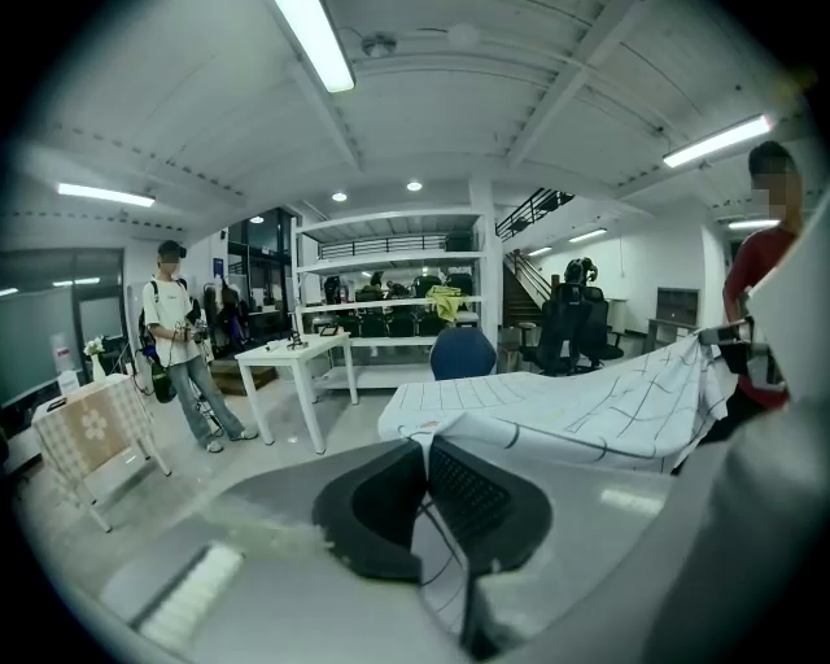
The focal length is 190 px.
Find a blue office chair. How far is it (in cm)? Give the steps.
Pixel: (463, 354)
Edge pixels: (431, 353), (495, 348)
Size in pixels = √((495 − 431)² + (353 − 348)²) = 64 px
Real size ≈ 40.4 cm
Distance = focal length × real size / size in pixels = 190 × 40.4 / 64 = 119.9 cm
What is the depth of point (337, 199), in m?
5.493
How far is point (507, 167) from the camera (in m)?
1.844
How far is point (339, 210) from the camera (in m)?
6.378
